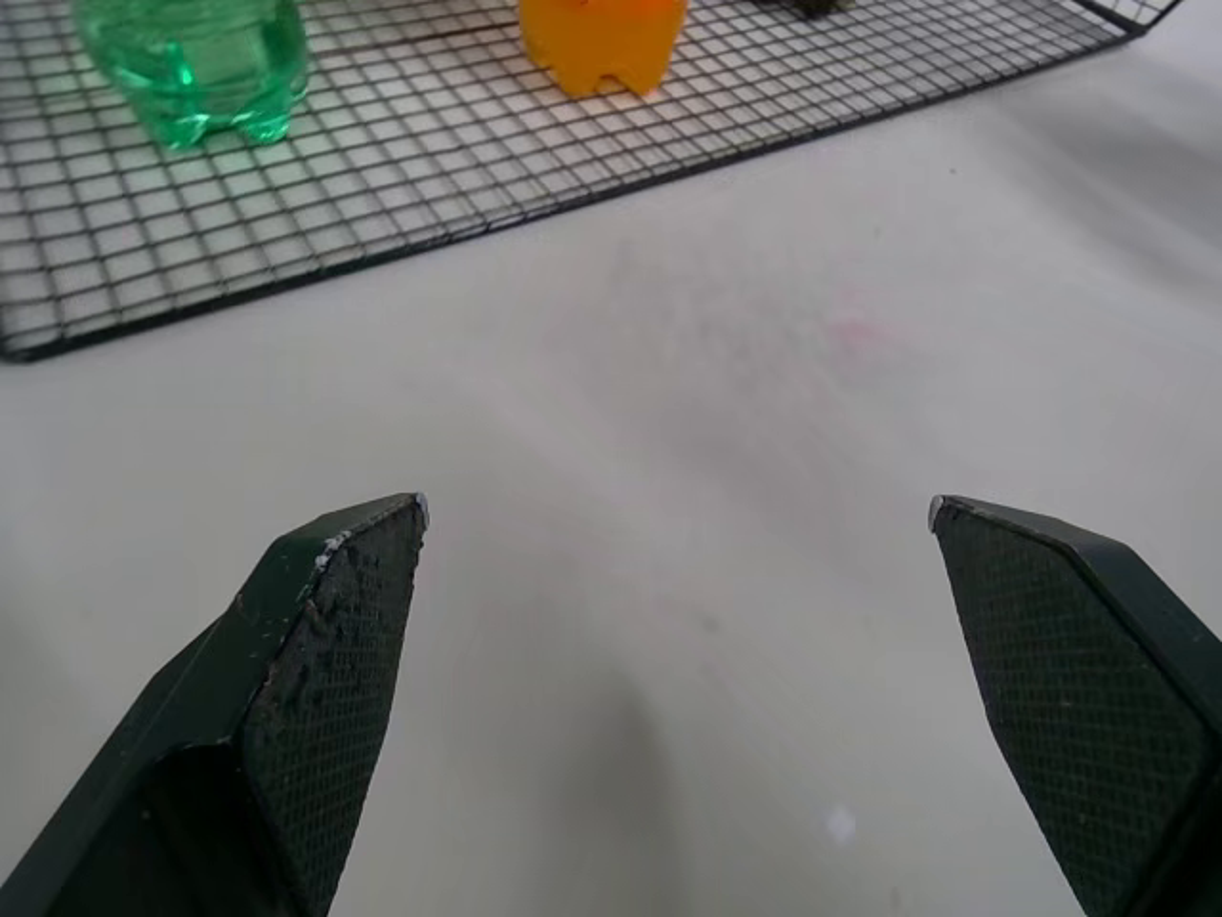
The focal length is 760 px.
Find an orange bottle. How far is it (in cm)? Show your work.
Position in the image: (592, 39)
Opposite edges: (526, 47), (673, 47)
Apparent size = 673 − 526 = 147 px
True size ≈ 5.3 cm
Distance = focal length × true size / apparent size = 760 × 5.3 / 147 = 27.4 cm
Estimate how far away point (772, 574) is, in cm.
16.1
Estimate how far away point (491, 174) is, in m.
0.24
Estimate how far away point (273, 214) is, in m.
0.22
